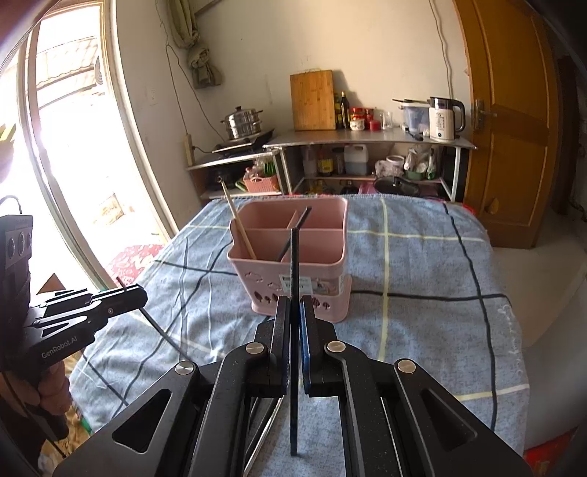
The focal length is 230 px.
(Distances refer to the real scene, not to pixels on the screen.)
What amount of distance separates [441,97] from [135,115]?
6.516 ft

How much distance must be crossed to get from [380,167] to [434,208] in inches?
41.34

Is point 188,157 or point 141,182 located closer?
point 141,182

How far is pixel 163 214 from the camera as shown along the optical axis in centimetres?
143.4

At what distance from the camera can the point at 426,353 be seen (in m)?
0.221

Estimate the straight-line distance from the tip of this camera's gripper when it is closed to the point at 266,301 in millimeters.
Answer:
199

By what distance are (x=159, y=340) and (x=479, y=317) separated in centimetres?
50.5

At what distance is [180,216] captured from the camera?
149.8 centimetres

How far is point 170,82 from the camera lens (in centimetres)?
110.2

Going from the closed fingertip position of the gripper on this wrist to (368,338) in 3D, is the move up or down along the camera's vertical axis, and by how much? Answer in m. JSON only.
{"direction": "down", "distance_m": 0.082}

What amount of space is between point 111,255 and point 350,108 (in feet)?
9.640

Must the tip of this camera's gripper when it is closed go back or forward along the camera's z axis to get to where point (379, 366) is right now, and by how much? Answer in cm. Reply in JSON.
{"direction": "back", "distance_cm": 6.1}

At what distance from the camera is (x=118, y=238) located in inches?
96.54

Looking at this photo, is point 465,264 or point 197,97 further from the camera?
point 197,97

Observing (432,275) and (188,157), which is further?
(188,157)

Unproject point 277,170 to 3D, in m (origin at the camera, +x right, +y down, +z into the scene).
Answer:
(-0.089, -0.455, 1.293)

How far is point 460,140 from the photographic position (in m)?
0.861

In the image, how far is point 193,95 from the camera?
4.336 feet

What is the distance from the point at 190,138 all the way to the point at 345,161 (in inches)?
44.10

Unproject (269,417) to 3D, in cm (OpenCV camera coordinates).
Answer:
(-2.6, 19.7, 20.5)

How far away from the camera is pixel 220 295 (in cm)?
37.9

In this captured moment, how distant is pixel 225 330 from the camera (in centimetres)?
31.6

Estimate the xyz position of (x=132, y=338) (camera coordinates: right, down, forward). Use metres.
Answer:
(-0.301, 0.174, 0.322)

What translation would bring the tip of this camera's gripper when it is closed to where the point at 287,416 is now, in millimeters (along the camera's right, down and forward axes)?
(-7, 157, 75)

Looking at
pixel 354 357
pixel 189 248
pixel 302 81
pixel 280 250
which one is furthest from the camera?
pixel 302 81

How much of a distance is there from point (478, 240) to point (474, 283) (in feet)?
0.444

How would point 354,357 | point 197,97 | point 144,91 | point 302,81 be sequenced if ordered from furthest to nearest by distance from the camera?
point 197,97 → point 302,81 → point 144,91 → point 354,357
